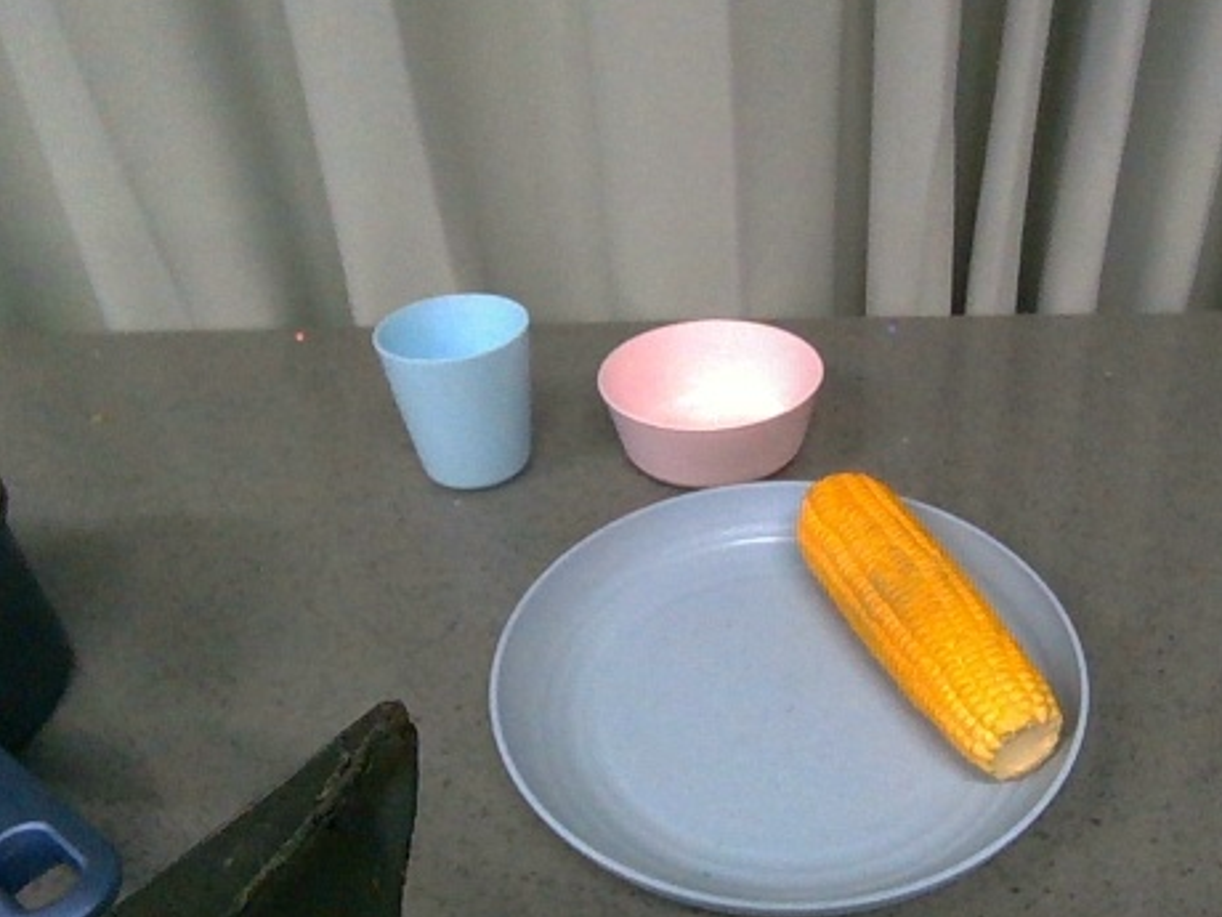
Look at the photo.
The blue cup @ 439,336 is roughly 6.6 cm across.
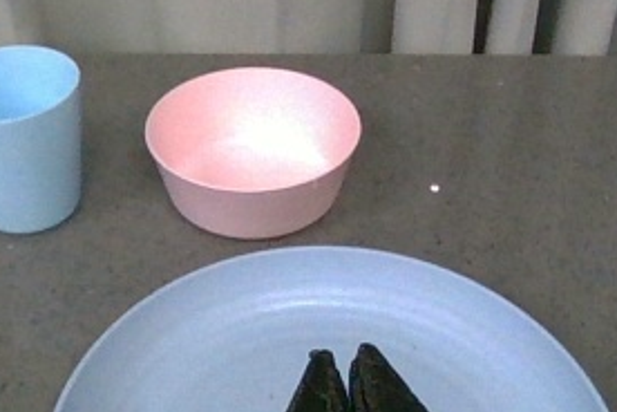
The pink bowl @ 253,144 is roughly 11.1 cm across.
